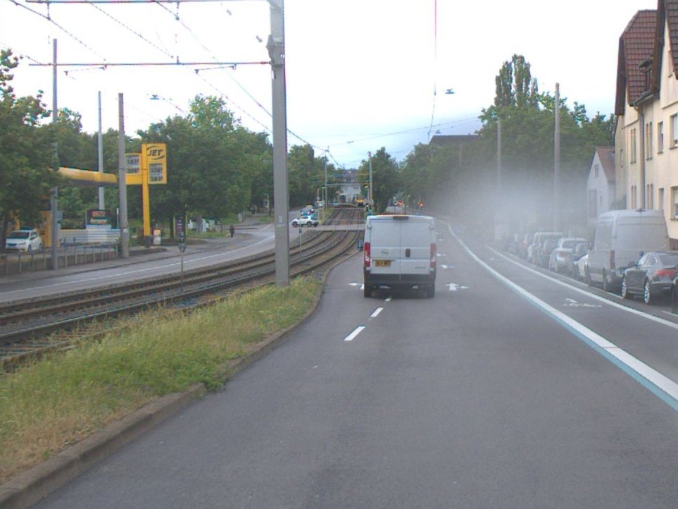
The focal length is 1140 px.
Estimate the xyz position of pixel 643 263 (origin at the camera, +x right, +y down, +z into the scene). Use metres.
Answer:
(8.04, 0.23, 29.52)

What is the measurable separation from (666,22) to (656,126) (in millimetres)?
6482

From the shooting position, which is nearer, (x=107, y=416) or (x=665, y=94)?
(x=107, y=416)

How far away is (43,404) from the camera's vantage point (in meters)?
9.45

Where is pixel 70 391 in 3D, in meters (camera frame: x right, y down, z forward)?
(-2.29, 1.12, 10.01)

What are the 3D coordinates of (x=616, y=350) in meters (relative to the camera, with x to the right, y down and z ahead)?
(4.09, 1.34, 16.52)

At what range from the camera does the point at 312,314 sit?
2376 centimetres

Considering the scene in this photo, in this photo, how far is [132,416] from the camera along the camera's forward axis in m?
9.57

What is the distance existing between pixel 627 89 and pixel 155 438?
56.7 m

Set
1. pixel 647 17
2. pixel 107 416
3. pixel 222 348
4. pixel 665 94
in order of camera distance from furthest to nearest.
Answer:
pixel 647 17
pixel 665 94
pixel 222 348
pixel 107 416

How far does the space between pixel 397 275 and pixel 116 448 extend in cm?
2271

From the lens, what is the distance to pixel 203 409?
10.7 metres

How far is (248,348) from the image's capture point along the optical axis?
15.6m

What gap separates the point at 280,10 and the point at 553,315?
1029 centimetres

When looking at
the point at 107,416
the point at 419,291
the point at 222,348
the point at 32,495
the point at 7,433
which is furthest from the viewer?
the point at 419,291

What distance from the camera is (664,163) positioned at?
53984mm

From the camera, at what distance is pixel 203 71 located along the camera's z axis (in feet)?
96.2

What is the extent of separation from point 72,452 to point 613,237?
2959 cm

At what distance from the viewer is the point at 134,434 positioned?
905cm

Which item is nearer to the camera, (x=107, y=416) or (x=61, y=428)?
(x=61, y=428)

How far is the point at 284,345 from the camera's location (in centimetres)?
1729

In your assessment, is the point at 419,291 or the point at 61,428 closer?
the point at 61,428

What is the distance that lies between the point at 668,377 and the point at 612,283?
23.6 metres
